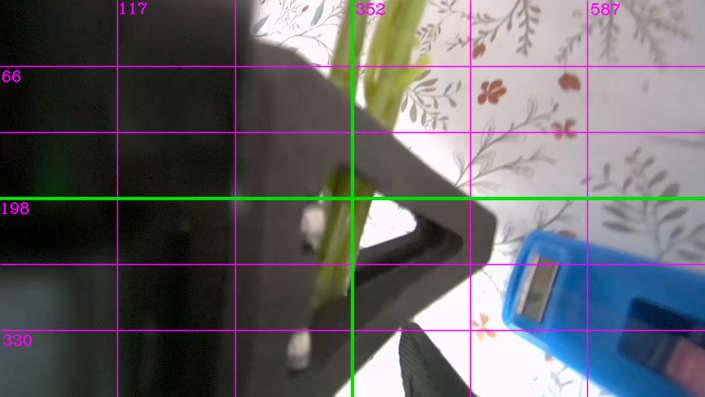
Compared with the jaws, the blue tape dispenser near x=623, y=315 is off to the right.
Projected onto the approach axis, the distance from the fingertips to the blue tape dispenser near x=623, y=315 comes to 1.6 cm.
